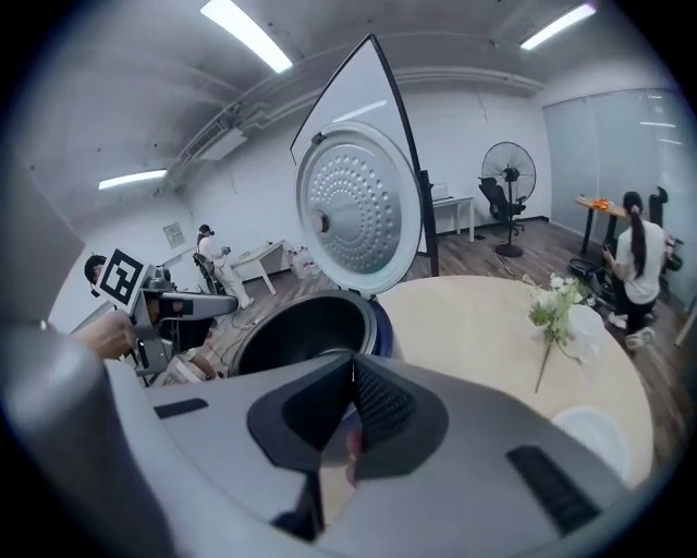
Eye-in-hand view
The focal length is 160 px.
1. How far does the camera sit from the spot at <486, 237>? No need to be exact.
8 ft.
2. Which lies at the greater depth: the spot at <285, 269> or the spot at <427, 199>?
The spot at <285, 269>.
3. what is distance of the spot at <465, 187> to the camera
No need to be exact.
8 ft.
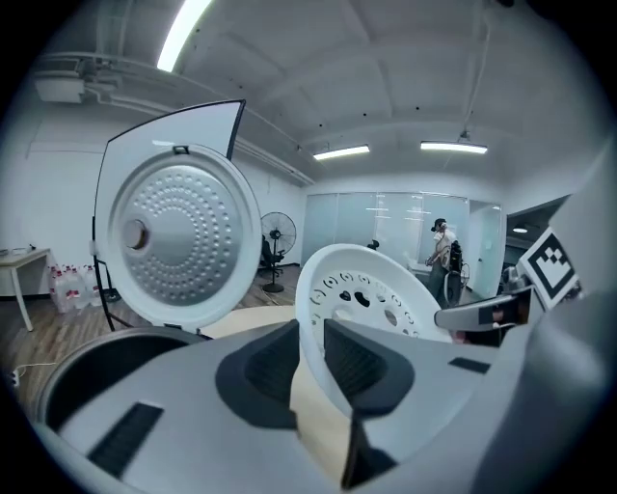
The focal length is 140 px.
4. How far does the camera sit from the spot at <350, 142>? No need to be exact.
10 ft.
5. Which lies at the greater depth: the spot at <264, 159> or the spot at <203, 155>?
The spot at <264, 159>.
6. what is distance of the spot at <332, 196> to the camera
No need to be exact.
13 ft.
